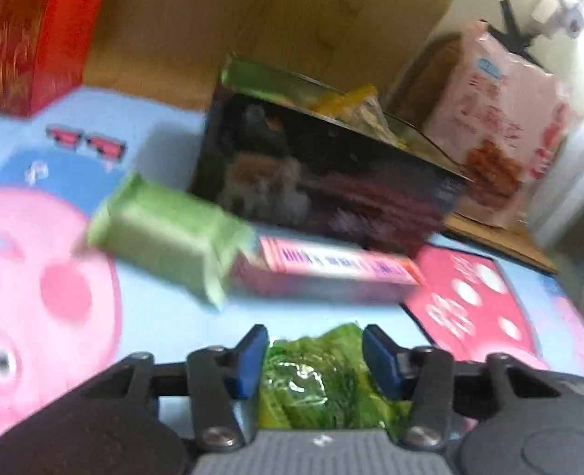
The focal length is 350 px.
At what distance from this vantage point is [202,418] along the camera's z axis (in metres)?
0.064

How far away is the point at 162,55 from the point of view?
12.75 inches

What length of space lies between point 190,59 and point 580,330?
60.0 centimetres

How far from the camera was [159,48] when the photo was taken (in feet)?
1.041

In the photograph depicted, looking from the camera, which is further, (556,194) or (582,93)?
(556,194)

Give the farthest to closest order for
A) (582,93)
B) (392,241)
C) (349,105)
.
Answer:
(582,93)
(349,105)
(392,241)

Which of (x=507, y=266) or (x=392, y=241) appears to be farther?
(x=507, y=266)

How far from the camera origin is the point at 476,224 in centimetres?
39.8

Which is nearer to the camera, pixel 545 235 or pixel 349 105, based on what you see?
pixel 349 105

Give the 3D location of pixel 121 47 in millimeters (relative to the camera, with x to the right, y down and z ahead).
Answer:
(-191, -208, 304)

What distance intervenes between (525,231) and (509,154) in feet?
0.723

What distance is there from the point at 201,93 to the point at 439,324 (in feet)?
1.082

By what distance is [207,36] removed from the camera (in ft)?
1.049

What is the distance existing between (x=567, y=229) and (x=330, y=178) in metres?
0.598

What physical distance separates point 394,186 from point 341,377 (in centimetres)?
14.2

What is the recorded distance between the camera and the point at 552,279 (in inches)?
16.44

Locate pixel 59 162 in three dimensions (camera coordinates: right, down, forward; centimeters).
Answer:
(-16.2, -5.3, 19.6)

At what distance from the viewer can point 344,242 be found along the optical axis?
0.256 m

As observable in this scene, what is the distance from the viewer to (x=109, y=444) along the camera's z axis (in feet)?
0.171

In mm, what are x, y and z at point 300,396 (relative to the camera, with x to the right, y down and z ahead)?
(3, 61, 124)

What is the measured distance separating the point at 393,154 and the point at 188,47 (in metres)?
0.261

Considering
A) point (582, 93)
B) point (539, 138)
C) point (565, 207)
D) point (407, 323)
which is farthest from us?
point (565, 207)

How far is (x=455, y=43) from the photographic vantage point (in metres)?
0.352
